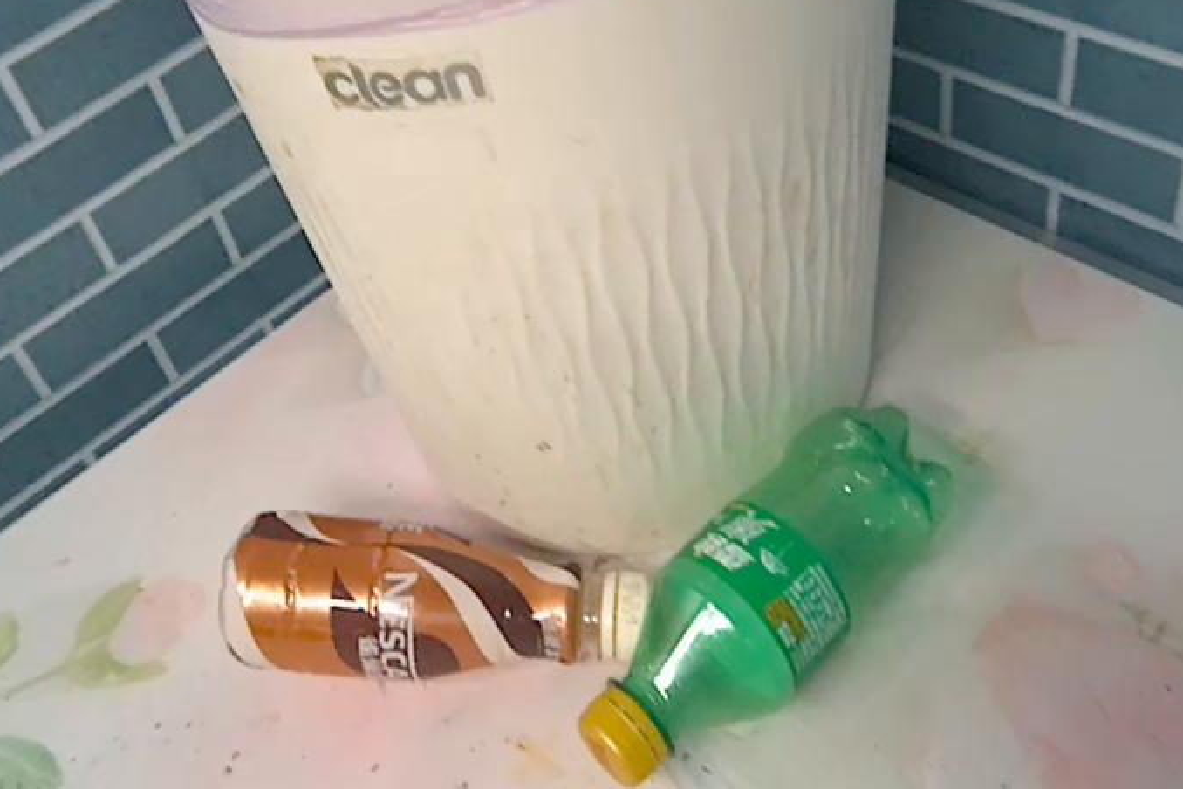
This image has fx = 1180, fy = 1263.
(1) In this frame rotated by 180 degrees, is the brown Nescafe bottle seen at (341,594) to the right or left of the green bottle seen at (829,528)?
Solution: Right
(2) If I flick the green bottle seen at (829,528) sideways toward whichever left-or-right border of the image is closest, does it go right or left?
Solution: Right
